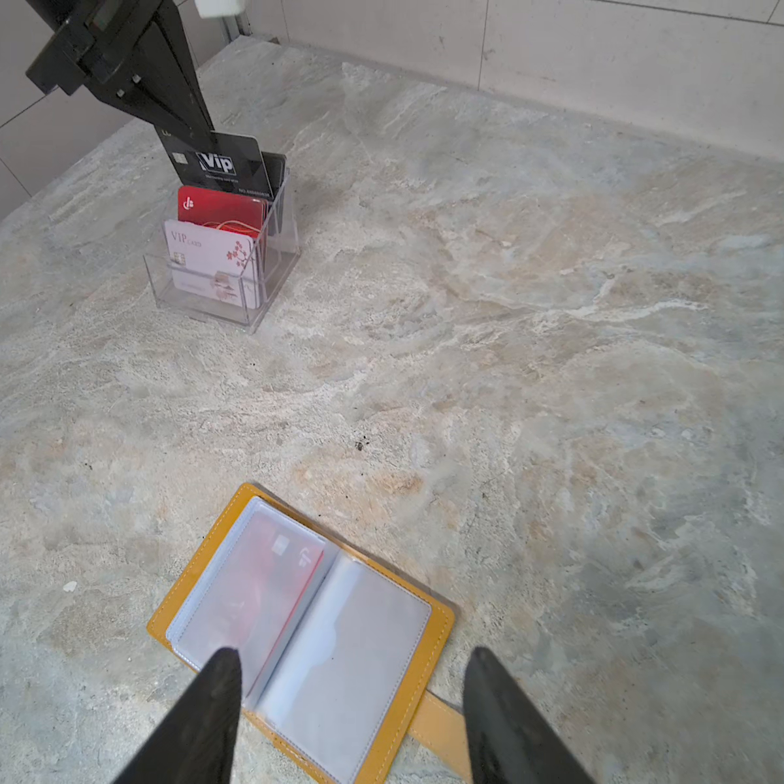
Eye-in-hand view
Input: Suppose the planner mirrors the frame horizontally. Which side, right or left, holds the card holder near (200, 564)?
Output: right
Input: Should someone push the dark grey card near (230, 167) rightward, as the camera sees it, to bring it within the gripper's reach?
Output: yes
Input: Bucketing x into two bins where bin 0 is the left half, which does the part of the card holder near (200, 564) fall in, column 0 or column 1?
Output: column 0
